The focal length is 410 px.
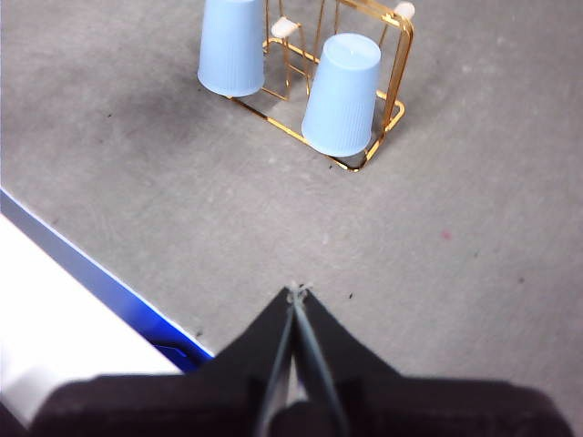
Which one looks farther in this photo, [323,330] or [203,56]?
[203,56]

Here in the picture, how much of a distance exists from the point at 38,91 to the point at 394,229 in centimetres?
50.4

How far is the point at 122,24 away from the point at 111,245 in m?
0.36

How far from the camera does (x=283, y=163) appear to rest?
1.676 feet

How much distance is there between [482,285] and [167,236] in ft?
1.15

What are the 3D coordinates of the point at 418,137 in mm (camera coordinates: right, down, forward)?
(153, -101, 526)

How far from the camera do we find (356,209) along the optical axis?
0.48 m

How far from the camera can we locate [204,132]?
530mm

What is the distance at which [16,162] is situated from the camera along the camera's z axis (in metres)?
0.51

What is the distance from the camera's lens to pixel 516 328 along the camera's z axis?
16.69 inches

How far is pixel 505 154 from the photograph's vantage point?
1.687 feet

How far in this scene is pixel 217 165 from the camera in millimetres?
509

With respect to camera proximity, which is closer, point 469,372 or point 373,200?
point 469,372

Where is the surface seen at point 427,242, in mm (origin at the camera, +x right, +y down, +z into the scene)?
(145, 29, 464)

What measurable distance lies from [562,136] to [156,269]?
524 millimetres

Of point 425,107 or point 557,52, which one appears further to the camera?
point 557,52

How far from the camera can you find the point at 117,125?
533 mm
